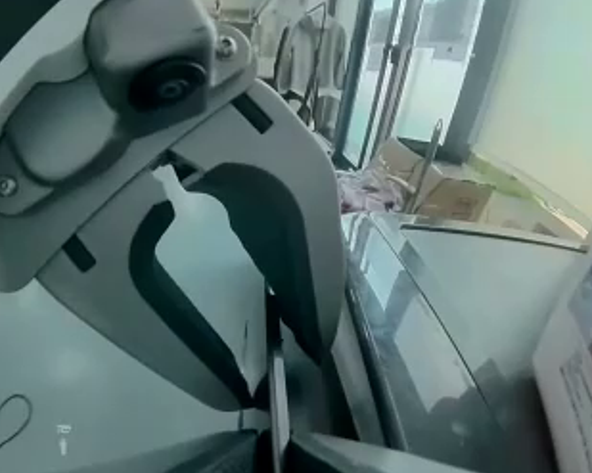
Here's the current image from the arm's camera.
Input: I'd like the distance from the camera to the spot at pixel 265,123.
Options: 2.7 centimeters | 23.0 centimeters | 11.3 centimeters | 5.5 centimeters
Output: 11.3 centimeters
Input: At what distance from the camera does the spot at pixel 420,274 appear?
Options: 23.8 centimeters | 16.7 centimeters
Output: 16.7 centimeters
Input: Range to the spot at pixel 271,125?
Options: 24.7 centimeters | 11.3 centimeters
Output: 11.3 centimeters
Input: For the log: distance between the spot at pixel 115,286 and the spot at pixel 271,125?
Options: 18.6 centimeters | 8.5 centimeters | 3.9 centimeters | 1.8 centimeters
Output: 8.5 centimeters
